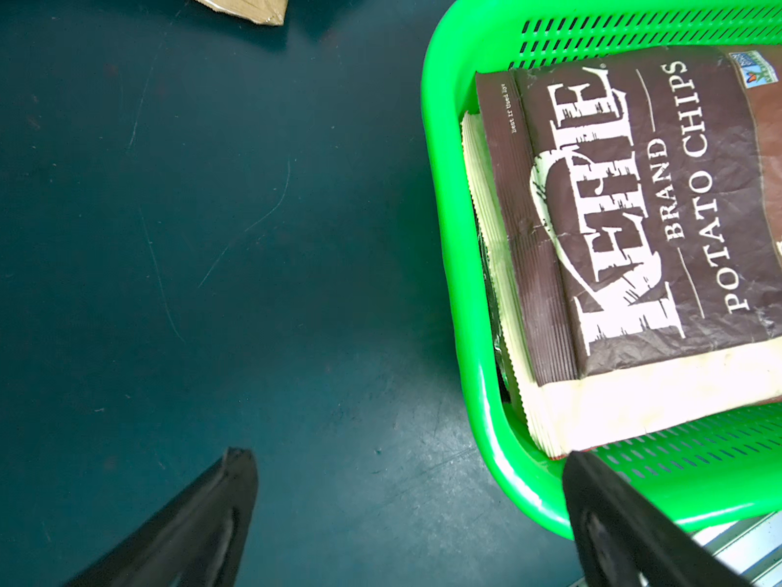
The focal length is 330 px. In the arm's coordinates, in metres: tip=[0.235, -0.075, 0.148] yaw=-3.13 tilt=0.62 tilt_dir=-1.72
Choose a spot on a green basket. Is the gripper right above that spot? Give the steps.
Green basket: at (749, 461)
Where the gripper would land: (389, 389)
Offset right in the image ≈ 0.174 m
Offset up in the image ≈ -0.023 m
Image right, in the arm's axes = (cos(yaw), sin(yaw)) = (cos(-3.13), sin(-3.13)) = (-1.000, -0.012)
Image up, in the arm's axes = (-sin(yaw), cos(yaw)) = (0.012, -1.000)
Move = offset right · image right + offset up · image up = 0.174 · (-1.000, -0.012) + (-0.023) · (0.012, -1.000) = (-0.174, 0.021) m
Goal = tip + move = (0.235, -0.075) + (-0.174, 0.021) = (0.061, -0.054) m
Length of the move = √((-0.174)² + 0.021²) = 0.175 m
Lined up (within 0.02 m)? 0.175 ≥ 0.02, so no
